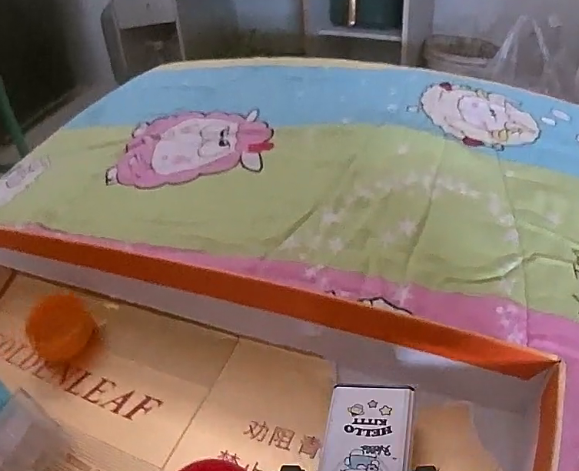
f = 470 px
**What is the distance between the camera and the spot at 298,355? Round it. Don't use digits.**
Seventeen centimetres

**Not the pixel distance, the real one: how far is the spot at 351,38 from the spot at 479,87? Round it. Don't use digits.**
One hundred twenty-seven centimetres

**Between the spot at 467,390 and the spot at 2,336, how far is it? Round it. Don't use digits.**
Twenty-one centimetres

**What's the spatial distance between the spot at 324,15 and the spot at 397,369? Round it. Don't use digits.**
One hundred fifty-nine centimetres

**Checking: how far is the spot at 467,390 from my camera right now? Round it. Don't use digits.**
Fourteen centimetres

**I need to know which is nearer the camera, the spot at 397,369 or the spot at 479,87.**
The spot at 397,369

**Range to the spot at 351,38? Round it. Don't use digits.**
One hundred fifty-one centimetres

